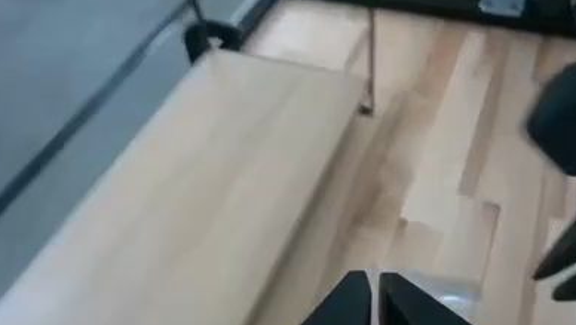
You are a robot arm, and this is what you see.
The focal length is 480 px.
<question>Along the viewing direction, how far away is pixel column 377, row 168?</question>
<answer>Roughly 510 millimeters from the viewpoint.</answer>
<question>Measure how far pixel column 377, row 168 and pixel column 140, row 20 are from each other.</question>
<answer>Just about 2248 millimeters.</answer>
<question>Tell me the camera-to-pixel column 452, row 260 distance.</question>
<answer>Somewhere near 428 millimeters.</answer>
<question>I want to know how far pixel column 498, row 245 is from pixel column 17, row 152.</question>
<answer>It comes to 1946 millimeters.</answer>
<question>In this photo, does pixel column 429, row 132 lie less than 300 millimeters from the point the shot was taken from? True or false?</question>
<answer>false</answer>
